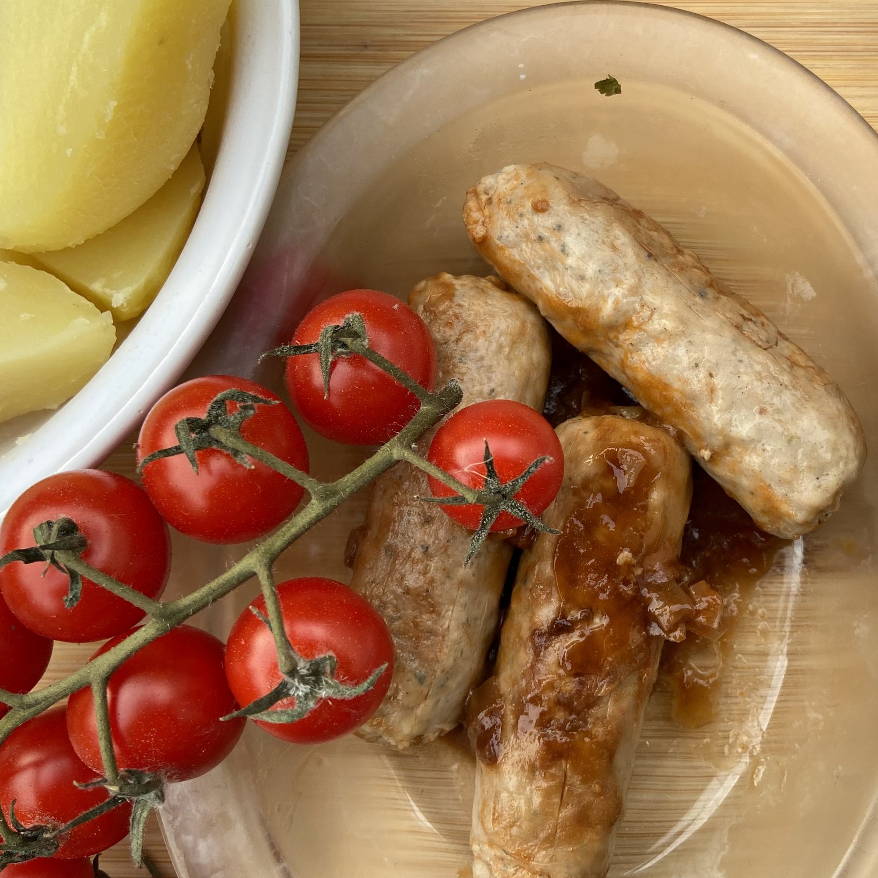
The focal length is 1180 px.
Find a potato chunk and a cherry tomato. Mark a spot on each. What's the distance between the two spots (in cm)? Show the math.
Potato chunk: pixel (134, 248), depth ≈ 20.4 cm
Cherry tomato: pixel (163, 709), depth ≈ 17.9 cm
Offset across the image ≈ 7.5 cm
Depth offset = 20.4 − 17.9 = 2.5 cm
Total distance = √(offset across the image² + depth offset²) = √(7.5² + 2.5²) = 7.9 cm
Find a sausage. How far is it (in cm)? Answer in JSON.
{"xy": [577, 662], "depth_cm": 20.1}
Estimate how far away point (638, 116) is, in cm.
22.9
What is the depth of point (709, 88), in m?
0.223
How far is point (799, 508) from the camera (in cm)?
20.5
